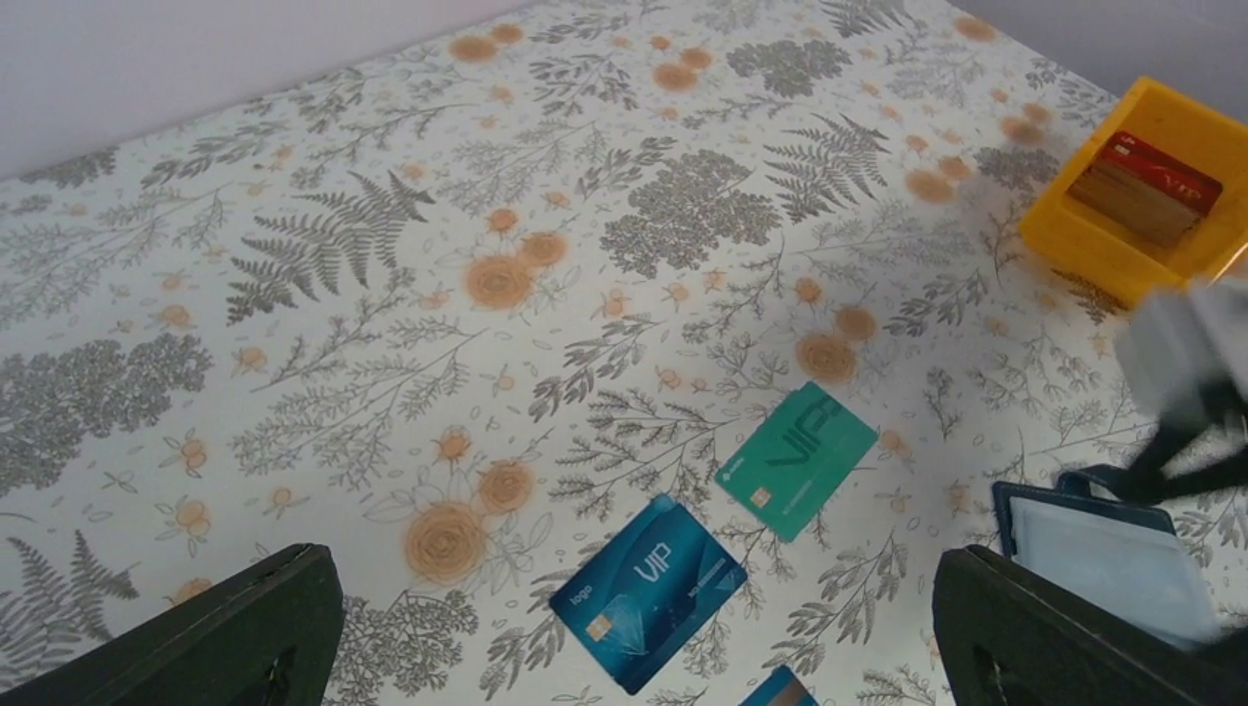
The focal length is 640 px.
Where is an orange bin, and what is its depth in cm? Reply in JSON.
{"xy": [1072, 234], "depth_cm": 45.7}
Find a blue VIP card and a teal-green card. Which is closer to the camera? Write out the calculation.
Blue VIP card: pixel (652, 587), depth ~ 32.3 cm
Teal-green card: pixel (799, 455), depth ~ 37.4 cm
Compare the depths: 32.3 < 37.4
Closer to the camera: blue VIP card
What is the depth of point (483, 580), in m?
0.317
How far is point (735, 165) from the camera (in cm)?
51.3
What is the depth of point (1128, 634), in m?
0.065
